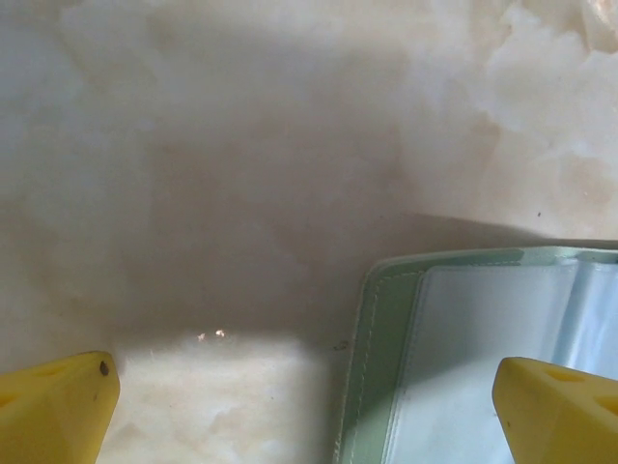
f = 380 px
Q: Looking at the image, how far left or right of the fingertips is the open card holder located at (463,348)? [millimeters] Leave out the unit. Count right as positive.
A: +50
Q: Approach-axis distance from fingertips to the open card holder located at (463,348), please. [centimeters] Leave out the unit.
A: 2.3
